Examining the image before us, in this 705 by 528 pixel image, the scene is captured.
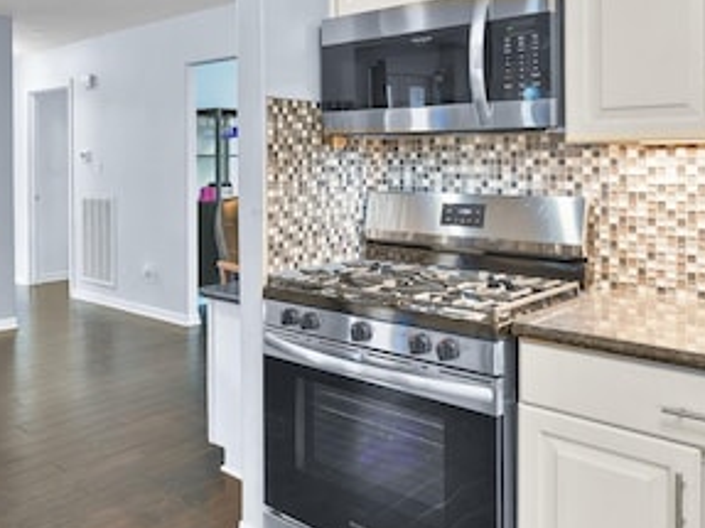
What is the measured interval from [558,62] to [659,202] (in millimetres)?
538

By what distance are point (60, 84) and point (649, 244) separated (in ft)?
19.1

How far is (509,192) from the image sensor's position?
8.33ft

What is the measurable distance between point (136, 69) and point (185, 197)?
1257 mm

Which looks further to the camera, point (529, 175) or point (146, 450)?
point (146, 450)

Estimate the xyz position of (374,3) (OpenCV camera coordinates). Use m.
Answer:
(0.07, -0.86, 2.32)

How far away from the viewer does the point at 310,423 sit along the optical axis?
224cm

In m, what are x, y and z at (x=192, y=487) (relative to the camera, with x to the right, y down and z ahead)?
(-0.65, 0.88, 2.93)

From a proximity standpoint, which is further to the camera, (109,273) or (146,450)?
(109,273)

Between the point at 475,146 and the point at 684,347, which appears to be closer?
the point at 684,347

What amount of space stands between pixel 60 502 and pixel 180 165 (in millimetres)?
3255

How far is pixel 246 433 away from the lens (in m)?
2.42

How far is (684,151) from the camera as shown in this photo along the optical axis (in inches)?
88.4

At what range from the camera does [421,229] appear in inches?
104

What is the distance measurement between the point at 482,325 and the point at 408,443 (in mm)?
403

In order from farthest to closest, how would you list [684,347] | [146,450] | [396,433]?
[146,450], [396,433], [684,347]

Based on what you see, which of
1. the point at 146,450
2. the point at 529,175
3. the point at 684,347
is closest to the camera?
the point at 684,347

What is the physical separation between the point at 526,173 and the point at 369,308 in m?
0.83

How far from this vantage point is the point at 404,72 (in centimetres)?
227

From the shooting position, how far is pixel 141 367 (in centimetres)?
444

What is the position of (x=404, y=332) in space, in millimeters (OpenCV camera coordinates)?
(117, 168, 1973)

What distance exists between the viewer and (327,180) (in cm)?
258

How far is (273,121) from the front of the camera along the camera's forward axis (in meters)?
2.28
